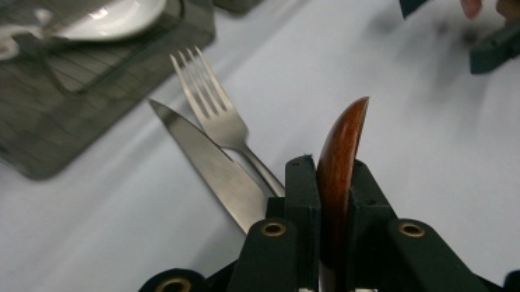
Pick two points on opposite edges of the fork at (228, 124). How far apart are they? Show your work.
True size ≈ 2.3 cm
Endpoints: (209, 136), (240, 117)
Size in pixels = √((240 - 209)² + (136 - 117)²) = 36 px
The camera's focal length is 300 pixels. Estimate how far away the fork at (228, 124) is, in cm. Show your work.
Depth = focal length · true size / size in pixels = 300 · 2.3 / 36 = 19.2 cm
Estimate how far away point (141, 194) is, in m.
0.155
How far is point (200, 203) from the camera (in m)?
0.157
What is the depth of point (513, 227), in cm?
17.2
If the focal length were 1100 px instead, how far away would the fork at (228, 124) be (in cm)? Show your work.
Depth = focal length · true size / size in pixels = 1100 · 2.3 / 36 = 70.3 cm
